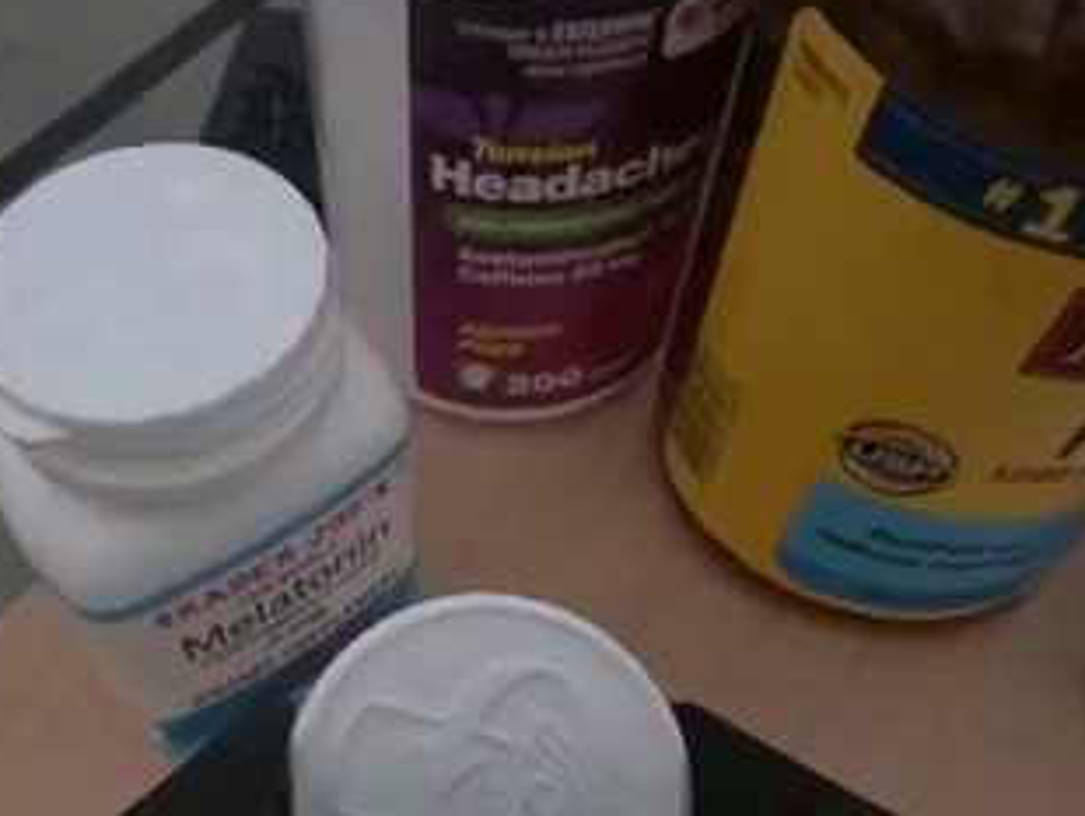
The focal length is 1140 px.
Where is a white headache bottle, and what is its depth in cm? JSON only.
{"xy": [526, 134], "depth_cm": 14.5}
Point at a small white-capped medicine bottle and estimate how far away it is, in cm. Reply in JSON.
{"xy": [488, 793], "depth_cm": 8.8}
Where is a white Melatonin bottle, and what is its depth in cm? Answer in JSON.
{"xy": [180, 415], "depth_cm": 10.8}
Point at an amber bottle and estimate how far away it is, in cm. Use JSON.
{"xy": [1034, 239], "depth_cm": 11.0}
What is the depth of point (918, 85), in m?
0.108
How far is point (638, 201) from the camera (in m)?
0.158
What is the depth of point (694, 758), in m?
0.093
